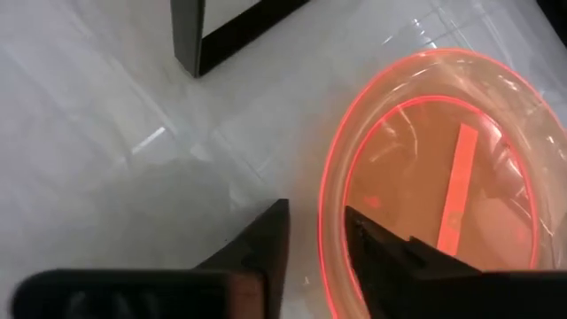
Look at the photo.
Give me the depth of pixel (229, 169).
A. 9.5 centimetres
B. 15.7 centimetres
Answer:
A
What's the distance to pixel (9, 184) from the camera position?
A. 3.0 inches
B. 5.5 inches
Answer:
A
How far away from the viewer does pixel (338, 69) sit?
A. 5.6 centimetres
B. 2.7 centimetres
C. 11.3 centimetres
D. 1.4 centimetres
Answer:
C
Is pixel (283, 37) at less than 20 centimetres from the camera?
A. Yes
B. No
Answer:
A
